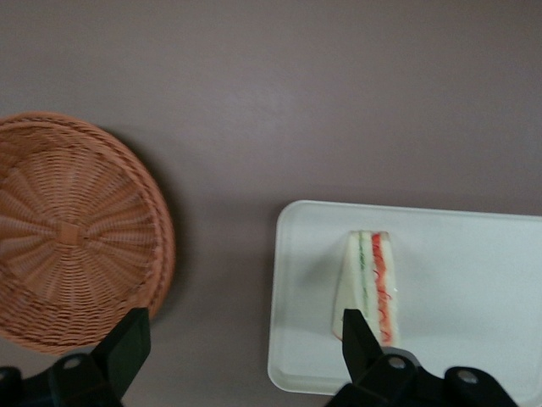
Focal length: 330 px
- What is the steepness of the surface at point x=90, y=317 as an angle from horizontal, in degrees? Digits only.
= 53
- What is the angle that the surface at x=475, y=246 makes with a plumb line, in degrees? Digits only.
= 90
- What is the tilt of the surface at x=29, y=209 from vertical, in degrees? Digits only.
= 89
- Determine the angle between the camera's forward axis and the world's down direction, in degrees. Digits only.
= 9
